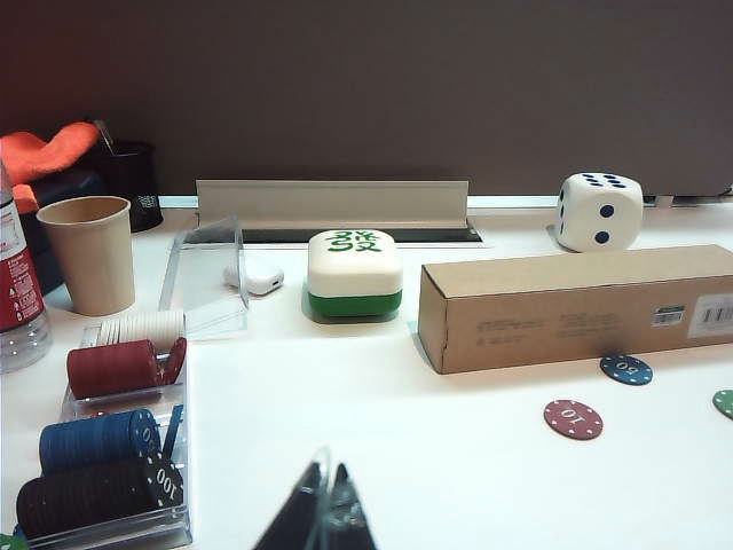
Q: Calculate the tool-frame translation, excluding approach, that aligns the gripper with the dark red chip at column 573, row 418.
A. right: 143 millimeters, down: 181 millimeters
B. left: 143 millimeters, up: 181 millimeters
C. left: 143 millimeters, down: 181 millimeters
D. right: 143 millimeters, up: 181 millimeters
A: A
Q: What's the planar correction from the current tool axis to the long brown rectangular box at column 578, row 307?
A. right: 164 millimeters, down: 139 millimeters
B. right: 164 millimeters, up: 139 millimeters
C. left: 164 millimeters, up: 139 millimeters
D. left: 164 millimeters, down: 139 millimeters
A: A
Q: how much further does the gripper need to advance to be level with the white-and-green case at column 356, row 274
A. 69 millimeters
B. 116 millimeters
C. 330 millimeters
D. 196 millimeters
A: C
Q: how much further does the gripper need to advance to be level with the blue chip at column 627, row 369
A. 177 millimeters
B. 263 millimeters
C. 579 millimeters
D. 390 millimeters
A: B
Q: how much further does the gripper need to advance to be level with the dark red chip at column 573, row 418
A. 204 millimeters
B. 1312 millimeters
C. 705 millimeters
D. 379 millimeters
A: A
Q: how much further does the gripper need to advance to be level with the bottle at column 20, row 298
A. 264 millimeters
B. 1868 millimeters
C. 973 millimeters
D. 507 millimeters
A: A
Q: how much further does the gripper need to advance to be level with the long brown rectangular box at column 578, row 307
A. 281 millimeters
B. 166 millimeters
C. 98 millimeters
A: A
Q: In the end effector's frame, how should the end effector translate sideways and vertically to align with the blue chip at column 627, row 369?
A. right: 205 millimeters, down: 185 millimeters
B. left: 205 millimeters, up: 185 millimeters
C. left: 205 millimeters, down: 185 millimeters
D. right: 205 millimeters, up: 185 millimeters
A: A
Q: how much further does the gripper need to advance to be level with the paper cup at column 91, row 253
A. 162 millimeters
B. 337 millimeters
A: B
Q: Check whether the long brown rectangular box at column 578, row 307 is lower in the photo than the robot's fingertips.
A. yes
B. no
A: B
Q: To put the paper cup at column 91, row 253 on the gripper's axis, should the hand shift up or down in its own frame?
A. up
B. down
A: B
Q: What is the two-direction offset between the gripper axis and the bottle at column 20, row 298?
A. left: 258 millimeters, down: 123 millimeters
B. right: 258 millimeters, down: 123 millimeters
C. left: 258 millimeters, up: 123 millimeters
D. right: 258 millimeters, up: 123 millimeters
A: A
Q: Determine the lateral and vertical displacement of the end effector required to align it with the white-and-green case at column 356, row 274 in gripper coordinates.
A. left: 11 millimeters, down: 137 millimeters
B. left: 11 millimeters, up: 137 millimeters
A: A
